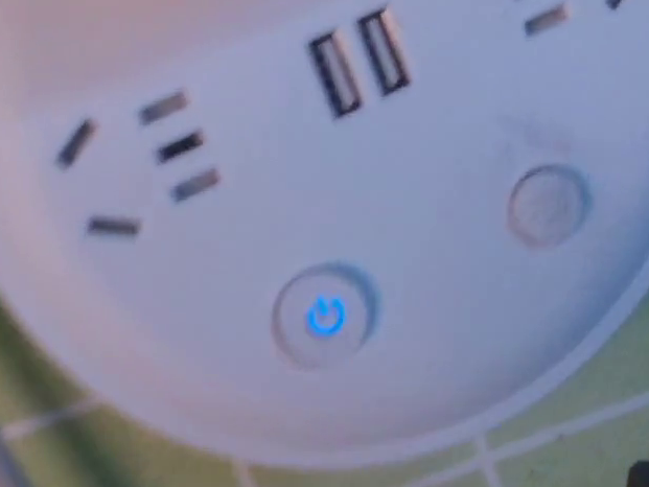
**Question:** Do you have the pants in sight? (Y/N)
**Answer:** N

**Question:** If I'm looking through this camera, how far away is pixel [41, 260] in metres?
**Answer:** Approx. 0.160 m

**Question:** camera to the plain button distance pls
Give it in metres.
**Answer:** Approx. 0.171 m

